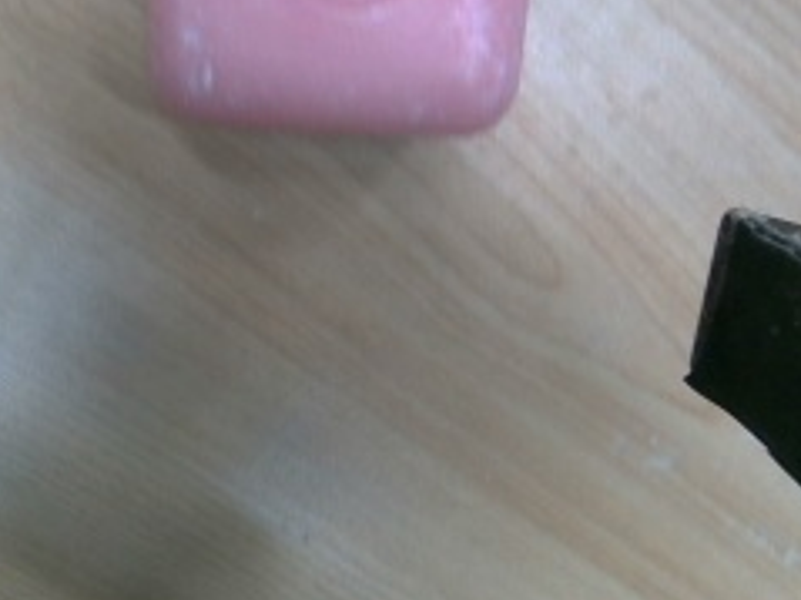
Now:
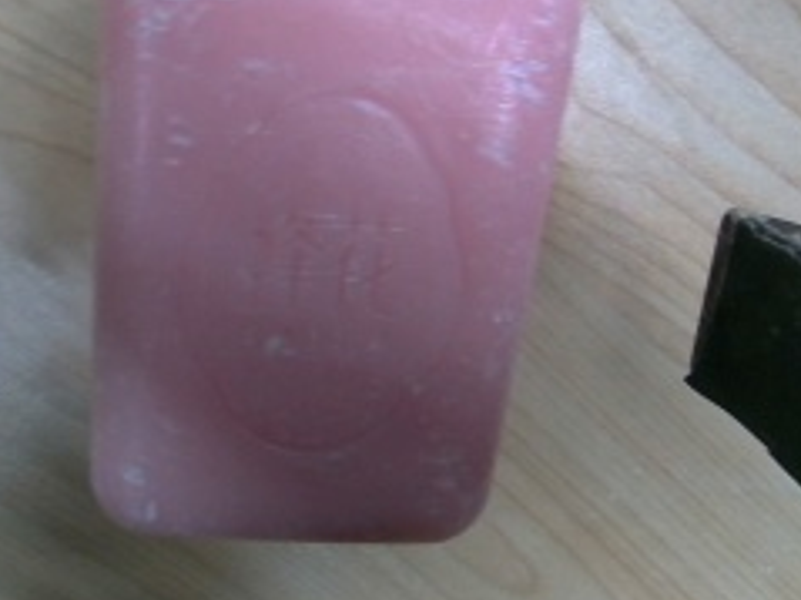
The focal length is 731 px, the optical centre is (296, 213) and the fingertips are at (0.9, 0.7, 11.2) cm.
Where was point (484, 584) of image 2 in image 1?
[508, 274]
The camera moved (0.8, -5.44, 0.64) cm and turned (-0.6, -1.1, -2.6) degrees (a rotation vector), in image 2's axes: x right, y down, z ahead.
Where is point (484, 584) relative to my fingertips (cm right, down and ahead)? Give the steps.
Same point in image 1: (508, 274)
Lens distortion: small
Without the rotation = (508, 274) rotated by (0.6, 1.1, 2.6) degrees = (520, 277)
Disparity in y = 277 − 584 = -307 px
Pixels from centre = 277 − 213 = 64 px
Depth = (focal length × move down − pixels from centre × move ahead) / disparity = (731 × (-5.44) − 64 × 0.64) / (-307) = (-3976.64 − 40.96) / (-307) = -4017.6 / (-307) = 13.1 cm
Right of the camera = (x − centre x) × depth / focal length = (484 − 296) × 13.1 / 731 = 3.4 cm
Down from the camera = (y − centre y) × depth / focal length = (584 − 213) × 13.1 / 731 = 6.6 cm
Offset = (right, down, depth) − fingertips = (3.4, 6.6, 13.1) − (0.9, 0.7, 11.2) = (2.5, 5.9, 1.9) cm
Between the fingers? no
